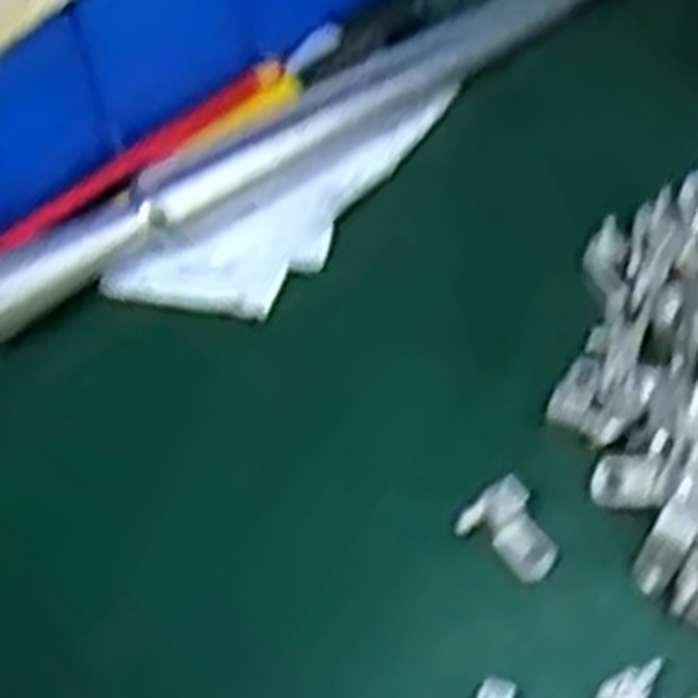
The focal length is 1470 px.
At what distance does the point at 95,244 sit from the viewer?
1.392 feet

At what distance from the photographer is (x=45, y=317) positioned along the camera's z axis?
16.46 inches

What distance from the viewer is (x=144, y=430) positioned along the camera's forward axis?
1.325 ft

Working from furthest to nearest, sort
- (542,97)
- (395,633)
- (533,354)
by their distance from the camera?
(542,97)
(533,354)
(395,633)

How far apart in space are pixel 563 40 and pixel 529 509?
177 millimetres

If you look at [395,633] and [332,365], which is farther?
[332,365]

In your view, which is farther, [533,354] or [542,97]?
[542,97]

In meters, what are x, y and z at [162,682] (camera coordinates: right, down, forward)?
(-0.047, 0.083, 0.364)

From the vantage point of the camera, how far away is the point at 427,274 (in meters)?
0.429

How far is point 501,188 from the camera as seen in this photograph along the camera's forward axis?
1.454 ft

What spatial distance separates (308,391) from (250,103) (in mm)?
94

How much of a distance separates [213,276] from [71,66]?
6.9cm

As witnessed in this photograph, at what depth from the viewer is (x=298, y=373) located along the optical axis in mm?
416

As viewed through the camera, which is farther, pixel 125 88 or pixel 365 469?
pixel 125 88

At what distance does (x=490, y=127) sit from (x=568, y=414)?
11.3 centimetres

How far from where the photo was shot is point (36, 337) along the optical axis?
1.365ft

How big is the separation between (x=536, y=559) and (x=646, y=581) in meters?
0.028

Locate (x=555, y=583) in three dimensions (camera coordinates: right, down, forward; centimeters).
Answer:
(5.2, 5.9, 36.6)

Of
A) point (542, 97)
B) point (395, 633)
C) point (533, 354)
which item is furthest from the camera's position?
point (542, 97)

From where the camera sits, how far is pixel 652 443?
0.372 m

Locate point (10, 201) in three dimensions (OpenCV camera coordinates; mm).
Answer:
(-98, -42, 431)

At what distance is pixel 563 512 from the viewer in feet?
1.229

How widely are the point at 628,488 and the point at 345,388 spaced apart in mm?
85
